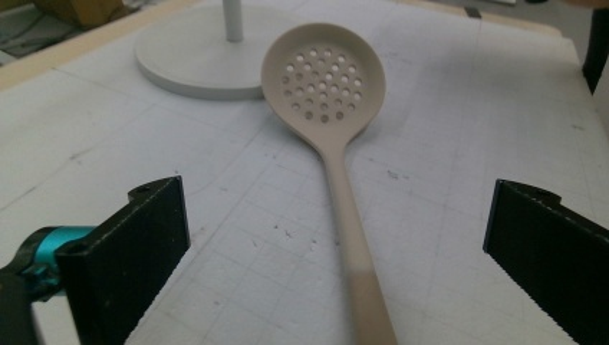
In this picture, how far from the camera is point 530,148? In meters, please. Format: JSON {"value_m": 0.27}
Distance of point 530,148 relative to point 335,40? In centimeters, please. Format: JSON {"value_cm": 19}
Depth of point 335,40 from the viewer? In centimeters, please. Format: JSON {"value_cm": 27}
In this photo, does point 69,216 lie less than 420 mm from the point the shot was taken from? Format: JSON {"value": true}
